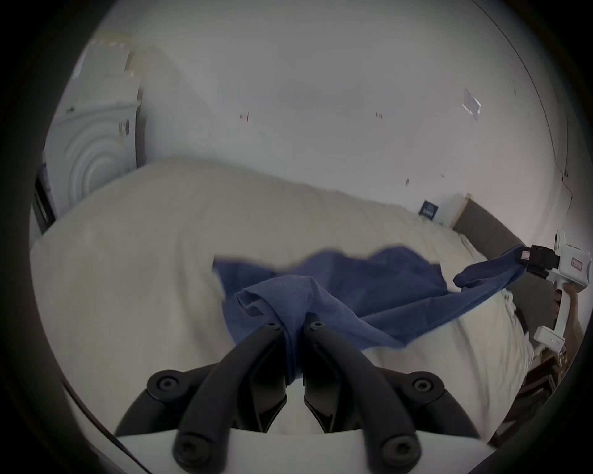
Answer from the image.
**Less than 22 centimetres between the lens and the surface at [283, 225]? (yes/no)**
No.

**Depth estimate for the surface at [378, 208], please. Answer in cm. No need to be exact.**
About 89 centimetres.

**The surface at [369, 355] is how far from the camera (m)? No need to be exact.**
About 0.23 metres.

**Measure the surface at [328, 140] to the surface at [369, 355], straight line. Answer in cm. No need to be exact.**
About 88 centimetres.

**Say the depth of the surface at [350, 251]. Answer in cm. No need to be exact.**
About 48 centimetres.

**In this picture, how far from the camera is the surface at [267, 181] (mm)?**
About 731 millimetres.

